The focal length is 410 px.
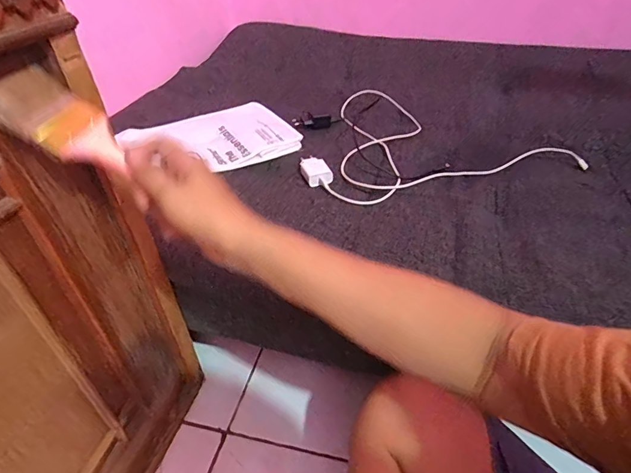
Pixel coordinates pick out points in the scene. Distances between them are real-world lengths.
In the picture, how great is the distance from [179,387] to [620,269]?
0.69m

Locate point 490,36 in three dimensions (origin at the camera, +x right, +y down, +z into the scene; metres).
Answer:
(0.513, -0.588, 1.158)

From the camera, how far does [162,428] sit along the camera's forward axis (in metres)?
0.68

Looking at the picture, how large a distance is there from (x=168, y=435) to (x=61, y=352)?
0.31 metres

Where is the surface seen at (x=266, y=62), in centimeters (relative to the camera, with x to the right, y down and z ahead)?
(-12.6, -45.2, 105.5)

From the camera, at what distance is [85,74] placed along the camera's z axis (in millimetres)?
413

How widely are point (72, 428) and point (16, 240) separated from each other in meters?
0.24

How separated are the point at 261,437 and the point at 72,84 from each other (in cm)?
58.3

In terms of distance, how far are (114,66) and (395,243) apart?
89.2 centimetres

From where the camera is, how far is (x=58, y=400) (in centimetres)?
46.6

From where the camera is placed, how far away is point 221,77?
108.0cm

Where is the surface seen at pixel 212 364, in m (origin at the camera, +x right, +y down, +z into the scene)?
(-0.196, 0.245, 0.804)

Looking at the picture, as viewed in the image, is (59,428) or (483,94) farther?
(483,94)

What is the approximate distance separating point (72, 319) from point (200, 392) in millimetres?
357

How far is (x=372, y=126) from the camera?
0.93m

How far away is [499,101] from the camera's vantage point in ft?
3.15

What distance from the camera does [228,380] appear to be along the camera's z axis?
30.37 inches

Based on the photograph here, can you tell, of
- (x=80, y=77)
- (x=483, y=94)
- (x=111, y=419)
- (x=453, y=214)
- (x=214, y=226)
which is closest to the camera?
(x=214, y=226)

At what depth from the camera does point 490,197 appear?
66.1 cm

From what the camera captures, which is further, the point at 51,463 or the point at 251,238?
the point at 51,463

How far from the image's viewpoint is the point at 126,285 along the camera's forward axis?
54.8cm

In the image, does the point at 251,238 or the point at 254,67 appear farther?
the point at 254,67

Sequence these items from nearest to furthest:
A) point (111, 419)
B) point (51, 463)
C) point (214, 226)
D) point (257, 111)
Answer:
point (214, 226), point (51, 463), point (111, 419), point (257, 111)
